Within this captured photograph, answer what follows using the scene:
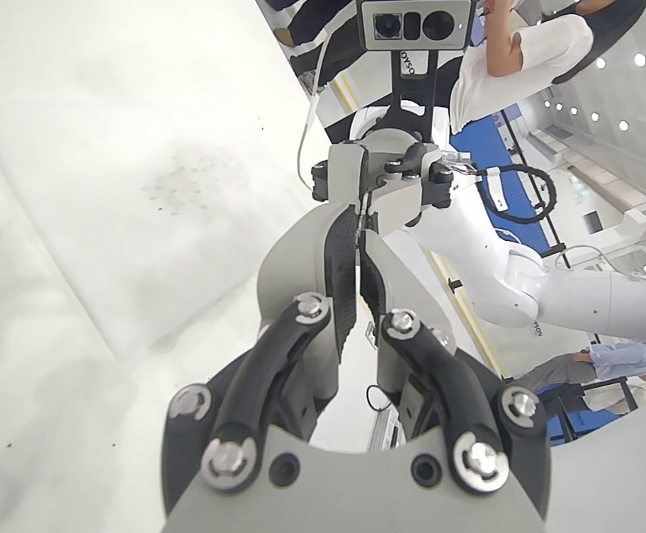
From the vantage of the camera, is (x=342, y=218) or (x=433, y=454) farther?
(x=342, y=218)

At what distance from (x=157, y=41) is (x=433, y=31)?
1.111ft

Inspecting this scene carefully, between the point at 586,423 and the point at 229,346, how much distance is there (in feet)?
8.21

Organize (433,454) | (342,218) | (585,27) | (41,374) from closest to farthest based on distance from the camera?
1. (433,454)
2. (342,218)
3. (41,374)
4. (585,27)

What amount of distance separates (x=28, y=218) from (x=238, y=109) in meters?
0.30

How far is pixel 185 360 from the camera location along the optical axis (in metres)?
0.30

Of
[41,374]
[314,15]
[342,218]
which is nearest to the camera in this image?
[342,218]

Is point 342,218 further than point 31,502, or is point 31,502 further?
point 31,502

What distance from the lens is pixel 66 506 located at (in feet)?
0.70

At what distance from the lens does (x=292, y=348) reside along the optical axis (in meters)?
0.09

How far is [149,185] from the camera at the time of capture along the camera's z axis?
12.57 inches

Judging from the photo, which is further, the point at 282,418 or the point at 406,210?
the point at 406,210

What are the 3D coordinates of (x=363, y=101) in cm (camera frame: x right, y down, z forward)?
(35.3, -146.1, 286.3)

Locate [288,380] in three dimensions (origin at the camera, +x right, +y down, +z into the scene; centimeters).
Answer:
(-0.8, 2.8, 8.7)

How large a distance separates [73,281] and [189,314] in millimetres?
93

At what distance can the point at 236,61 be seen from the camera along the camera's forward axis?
496 millimetres

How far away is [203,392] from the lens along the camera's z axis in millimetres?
82

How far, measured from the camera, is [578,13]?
985 millimetres

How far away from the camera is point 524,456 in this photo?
0.07 m

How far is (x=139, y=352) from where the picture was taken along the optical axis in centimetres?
27.4

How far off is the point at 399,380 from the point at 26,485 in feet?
0.77

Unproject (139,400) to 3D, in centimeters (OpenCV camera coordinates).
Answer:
(-13.3, 9.6, 26.4)
